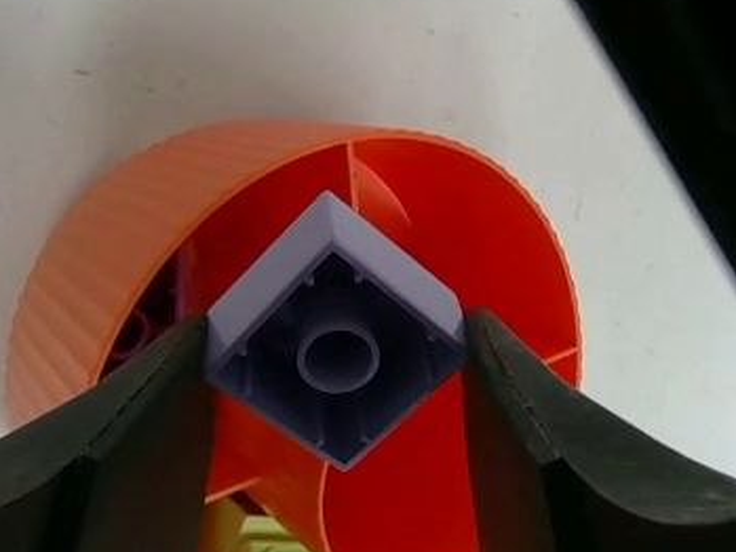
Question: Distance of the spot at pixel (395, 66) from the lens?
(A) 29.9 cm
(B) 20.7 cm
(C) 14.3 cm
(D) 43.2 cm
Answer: A

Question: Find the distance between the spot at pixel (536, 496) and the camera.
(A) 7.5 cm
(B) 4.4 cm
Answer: A

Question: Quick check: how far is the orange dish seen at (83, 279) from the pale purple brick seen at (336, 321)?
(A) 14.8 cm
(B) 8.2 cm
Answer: B

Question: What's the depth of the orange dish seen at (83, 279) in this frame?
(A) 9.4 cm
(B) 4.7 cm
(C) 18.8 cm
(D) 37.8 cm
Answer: C

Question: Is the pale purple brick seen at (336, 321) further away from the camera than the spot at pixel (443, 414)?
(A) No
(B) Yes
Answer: A

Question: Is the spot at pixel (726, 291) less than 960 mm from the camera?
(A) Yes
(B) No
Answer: A

